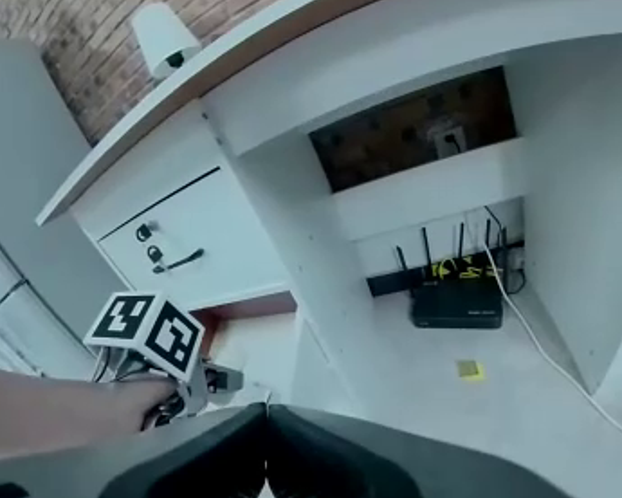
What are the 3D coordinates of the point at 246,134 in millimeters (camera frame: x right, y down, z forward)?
(-71, -131, 291)

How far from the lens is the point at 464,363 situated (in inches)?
26.36

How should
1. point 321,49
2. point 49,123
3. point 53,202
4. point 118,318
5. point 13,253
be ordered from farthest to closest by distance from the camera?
point 49,123
point 13,253
point 53,202
point 321,49
point 118,318

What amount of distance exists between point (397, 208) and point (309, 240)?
1.178 feet

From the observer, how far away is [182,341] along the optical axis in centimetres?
22.1

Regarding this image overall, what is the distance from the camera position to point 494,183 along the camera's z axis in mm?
661

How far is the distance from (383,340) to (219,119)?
769 mm

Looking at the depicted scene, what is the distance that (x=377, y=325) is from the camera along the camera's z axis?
34.46 inches

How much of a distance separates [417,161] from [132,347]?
853 millimetres

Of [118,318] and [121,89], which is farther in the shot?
[121,89]

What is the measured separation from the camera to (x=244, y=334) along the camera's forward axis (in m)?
0.60

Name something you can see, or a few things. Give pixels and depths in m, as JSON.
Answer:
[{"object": "router", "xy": [460, 300], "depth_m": 0.788}]

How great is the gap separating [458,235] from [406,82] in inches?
27.01

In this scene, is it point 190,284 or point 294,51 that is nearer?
point 294,51

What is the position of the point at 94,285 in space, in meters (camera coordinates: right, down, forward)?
(-0.726, 0.121, 0.738)

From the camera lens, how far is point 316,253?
515 mm

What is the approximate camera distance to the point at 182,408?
20.8cm

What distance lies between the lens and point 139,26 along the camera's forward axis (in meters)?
0.56
